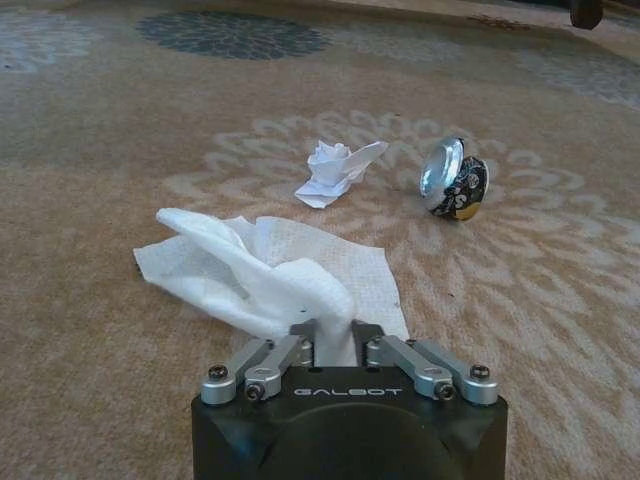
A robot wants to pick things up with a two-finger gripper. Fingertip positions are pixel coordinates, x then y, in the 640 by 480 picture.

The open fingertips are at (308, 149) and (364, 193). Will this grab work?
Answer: Yes

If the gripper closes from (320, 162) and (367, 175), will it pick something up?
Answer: No

